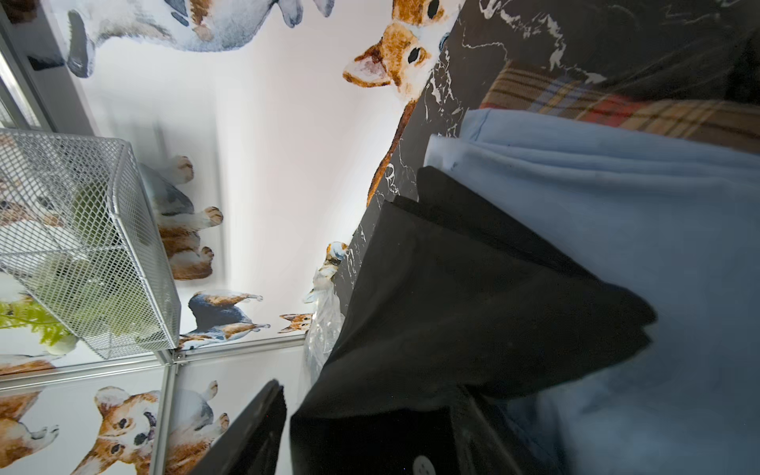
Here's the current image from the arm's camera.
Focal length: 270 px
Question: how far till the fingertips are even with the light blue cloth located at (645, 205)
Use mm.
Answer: 27 mm

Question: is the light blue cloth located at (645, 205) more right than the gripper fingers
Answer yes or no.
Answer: yes

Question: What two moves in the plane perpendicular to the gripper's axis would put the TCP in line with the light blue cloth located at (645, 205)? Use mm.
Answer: 97 mm right, then 57 mm up

